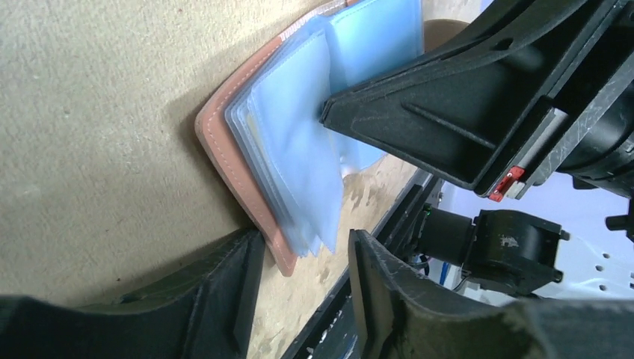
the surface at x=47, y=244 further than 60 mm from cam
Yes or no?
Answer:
yes
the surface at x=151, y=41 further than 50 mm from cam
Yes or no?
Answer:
yes
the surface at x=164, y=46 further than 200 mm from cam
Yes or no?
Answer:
no
